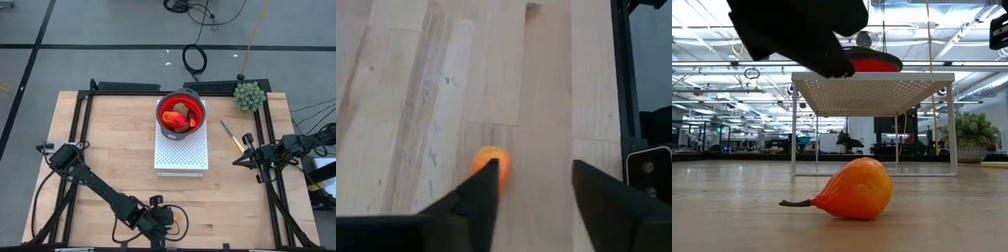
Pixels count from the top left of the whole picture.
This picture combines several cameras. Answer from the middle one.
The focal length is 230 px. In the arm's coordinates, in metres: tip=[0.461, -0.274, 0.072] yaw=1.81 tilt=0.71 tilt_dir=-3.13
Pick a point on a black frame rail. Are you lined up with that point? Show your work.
Black frame rail: pixel (623, 83)
Going straight down, the gripper lands at: (511, 181)
Offset right in the picture ≈ 0.105 m
Offset up in the picture ≈ 0.091 m
Picture right, in the arm's axes = (cos(yaw), sin(yaw)) = (cos(1.81), sin(1.81)) = (-0.237, 0.972)
Picture up, in the arm's axes = (-sin(yaw), cos(yaw)) = (-0.972, -0.237)
Move = offset right × picture right + offset up × picture up = 0.105 × (-0.237, 0.972) + 0.091 × (-0.972, -0.237) = (-0.113, 0.080) m
Goal = tip + move = (0.461, -0.274) + (-0.113, 0.080) = (0.348, -0.194) m
Distance to move = √((-0.113)² + 0.080²) = 0.138 m
Lined up (within 0.02 m)? 0.138 ≥ 0.02, so no
